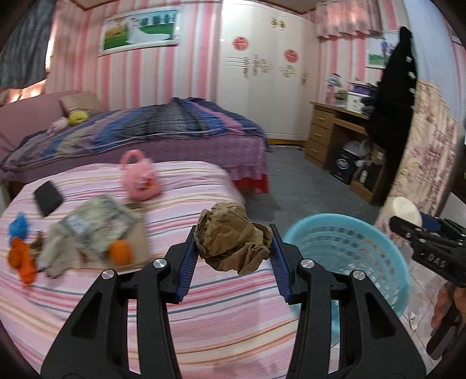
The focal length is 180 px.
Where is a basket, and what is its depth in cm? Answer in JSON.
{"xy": [358, 251], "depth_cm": 30.0}
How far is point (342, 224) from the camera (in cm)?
31.5
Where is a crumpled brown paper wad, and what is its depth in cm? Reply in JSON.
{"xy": [231, 240], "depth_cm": 9.5}
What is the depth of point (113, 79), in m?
1.971
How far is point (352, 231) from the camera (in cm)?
30.7
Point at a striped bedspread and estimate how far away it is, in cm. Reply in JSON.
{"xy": [204, 321], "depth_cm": 15.0}
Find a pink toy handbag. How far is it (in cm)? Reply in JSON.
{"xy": [140, 178], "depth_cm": 30.8}
